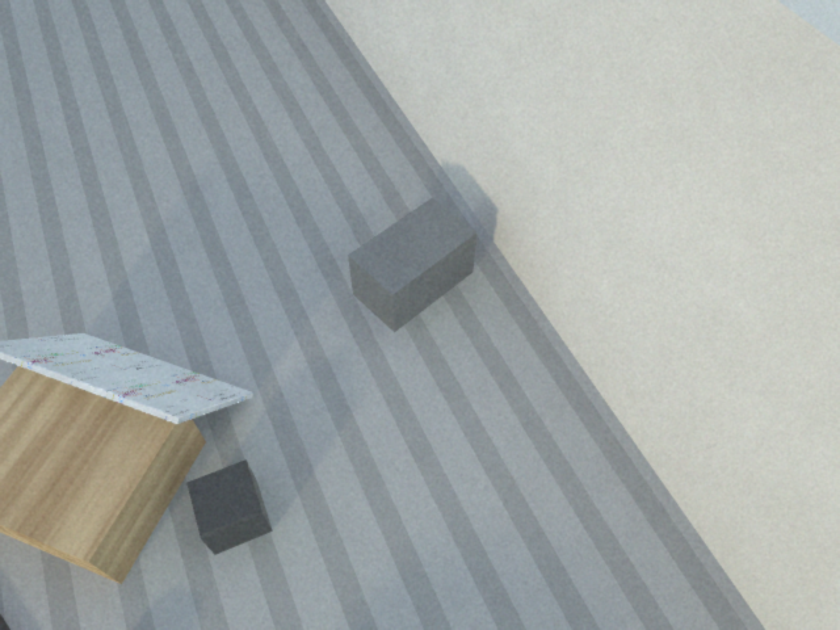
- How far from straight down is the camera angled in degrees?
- 35 degrees
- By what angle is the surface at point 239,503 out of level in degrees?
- 0 degrees
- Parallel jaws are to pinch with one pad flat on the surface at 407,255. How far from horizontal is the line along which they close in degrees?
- 90 degrees
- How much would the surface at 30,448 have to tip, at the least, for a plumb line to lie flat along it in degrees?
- 90 degrees
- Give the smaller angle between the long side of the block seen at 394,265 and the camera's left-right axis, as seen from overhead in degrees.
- 43 degrees
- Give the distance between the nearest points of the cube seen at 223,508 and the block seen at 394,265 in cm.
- 13.2 centimetres
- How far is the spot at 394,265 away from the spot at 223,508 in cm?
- 18.0 centimetres
